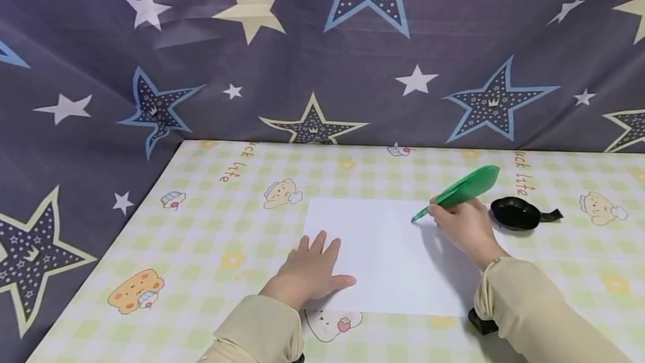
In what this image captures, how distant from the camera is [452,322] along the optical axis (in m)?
0.472

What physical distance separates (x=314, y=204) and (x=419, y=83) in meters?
0.276

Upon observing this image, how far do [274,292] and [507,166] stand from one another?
1.629 feet

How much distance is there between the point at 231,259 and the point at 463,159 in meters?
0.446

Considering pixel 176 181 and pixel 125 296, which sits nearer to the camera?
pixel 125 296

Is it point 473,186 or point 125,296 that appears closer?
point 473,186

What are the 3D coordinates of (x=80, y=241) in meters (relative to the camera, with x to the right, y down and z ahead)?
(-0.329, 0.090, 0.549)

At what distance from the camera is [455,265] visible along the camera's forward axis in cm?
53.3

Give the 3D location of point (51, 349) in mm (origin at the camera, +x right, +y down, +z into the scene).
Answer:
(-316, 216, 483)

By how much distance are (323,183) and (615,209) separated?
0.472 meters

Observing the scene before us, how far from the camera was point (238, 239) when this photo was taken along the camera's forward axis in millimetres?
594

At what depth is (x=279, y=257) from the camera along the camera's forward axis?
564mm

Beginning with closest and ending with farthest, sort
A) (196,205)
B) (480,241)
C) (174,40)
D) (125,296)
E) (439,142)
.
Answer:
(480,241) → (125,296) → (174,40) → (196,205) → (439,142)

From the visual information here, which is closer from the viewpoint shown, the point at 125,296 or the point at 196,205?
the point at 125,296

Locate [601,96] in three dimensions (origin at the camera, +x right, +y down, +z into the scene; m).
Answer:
(0.473, -0.160, 0.623)

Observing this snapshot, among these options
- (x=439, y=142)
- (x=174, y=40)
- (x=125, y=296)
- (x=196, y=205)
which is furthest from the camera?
(x=439, y=142)

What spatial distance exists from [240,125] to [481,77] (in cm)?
44.7

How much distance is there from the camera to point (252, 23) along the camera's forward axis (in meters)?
0.601

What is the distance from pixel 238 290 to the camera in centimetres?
52.7

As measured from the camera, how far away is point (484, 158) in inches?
27.47

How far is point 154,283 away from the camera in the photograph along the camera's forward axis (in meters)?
0.544

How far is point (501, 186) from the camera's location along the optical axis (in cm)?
64.9

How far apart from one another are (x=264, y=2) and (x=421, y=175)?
1.332ft
